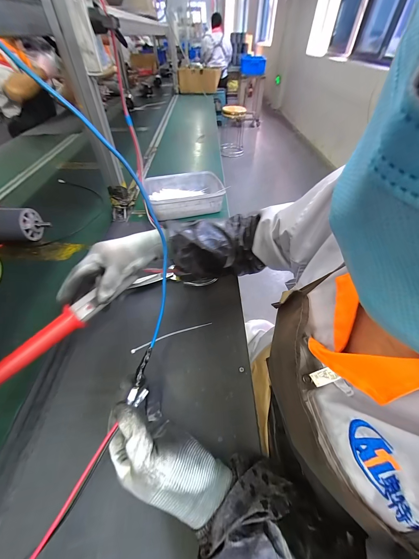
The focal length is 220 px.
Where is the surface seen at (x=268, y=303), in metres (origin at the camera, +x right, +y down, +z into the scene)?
(0.339, 0.138, 1.273)

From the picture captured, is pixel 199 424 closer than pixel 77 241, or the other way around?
pixel 199 424

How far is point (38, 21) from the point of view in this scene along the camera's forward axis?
0.370m

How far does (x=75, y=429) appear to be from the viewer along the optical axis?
0.994 ft

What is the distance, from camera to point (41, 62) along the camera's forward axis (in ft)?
3.930

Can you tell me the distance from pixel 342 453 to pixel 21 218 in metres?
0.733

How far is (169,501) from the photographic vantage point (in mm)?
207

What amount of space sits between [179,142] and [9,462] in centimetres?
132.8

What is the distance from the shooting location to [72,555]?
9.23 inches

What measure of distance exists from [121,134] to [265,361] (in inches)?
55.21

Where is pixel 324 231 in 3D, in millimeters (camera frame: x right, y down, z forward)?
(144, -60, 275)

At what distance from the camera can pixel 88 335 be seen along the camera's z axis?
0.385m

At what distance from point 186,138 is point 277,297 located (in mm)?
1015

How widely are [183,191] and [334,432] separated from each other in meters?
0.708

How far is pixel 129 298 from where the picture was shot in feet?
1.472

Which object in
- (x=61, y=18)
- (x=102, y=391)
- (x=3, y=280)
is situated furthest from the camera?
(x=3, y=280)

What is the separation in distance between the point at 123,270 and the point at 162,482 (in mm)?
250

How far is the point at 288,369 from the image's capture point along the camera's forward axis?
0.224 meters

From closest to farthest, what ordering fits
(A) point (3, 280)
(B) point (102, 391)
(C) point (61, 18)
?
(B) point (102, 391), (C) point (61, 18), (A) point (3, 280)

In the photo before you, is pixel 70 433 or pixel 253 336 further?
pixel 253 336

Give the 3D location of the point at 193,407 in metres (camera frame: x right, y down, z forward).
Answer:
(-0.024, 0.189, 0.324)

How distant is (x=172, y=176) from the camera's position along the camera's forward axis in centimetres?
69.3

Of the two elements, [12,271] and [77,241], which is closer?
[12,271]
